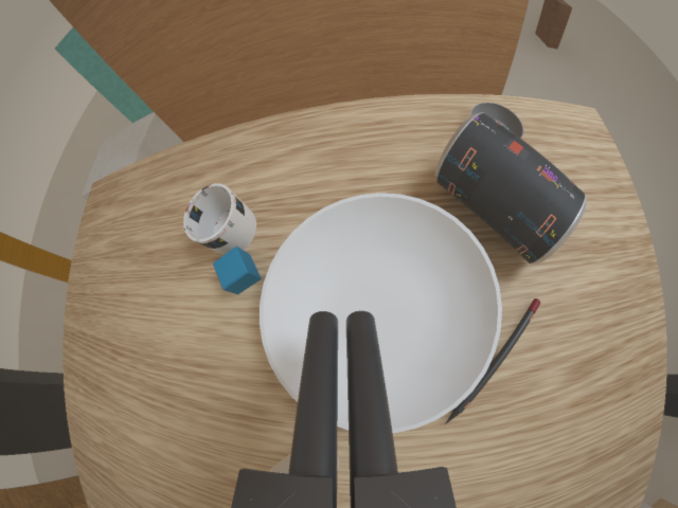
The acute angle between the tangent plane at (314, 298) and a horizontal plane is 33 degrees.
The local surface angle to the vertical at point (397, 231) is 47 degrees.
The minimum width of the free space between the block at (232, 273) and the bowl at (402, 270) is 2.8 cm.
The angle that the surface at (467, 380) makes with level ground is 60 degrees.
